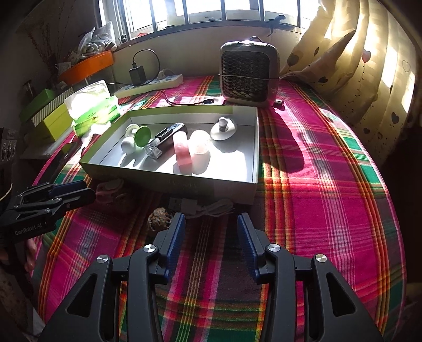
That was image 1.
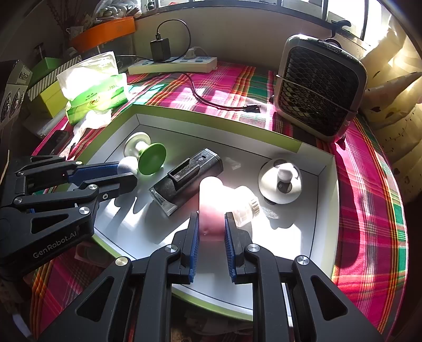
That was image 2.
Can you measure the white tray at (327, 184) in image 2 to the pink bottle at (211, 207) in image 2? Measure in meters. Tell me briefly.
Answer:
roughly 0.111 meters
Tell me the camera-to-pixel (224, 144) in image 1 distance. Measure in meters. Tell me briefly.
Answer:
Looks like 0.219 meters.
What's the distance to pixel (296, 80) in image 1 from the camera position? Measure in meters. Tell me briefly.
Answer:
The camera is 0.420 meters from pixel (296, 80) in image 1.
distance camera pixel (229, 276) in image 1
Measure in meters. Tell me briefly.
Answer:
Maybe 0.115 meters.
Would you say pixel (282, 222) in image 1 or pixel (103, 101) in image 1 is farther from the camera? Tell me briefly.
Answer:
That's pixel (103, 101) in image 1.
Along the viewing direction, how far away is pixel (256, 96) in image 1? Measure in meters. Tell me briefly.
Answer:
0.265 meters from the camera.
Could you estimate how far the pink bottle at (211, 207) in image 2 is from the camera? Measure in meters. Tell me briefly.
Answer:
Depth: 0.110 meters.
